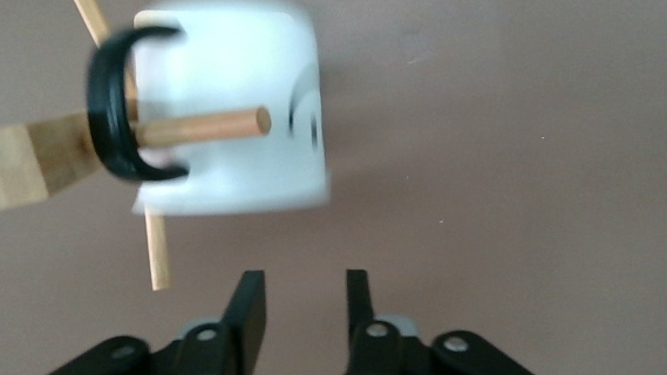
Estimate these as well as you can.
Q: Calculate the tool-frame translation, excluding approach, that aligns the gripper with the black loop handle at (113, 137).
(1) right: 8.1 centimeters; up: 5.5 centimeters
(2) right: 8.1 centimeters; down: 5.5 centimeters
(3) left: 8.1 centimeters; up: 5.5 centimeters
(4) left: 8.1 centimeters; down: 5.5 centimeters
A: 3
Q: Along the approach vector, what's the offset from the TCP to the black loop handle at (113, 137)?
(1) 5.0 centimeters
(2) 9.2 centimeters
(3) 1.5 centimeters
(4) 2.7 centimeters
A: 4
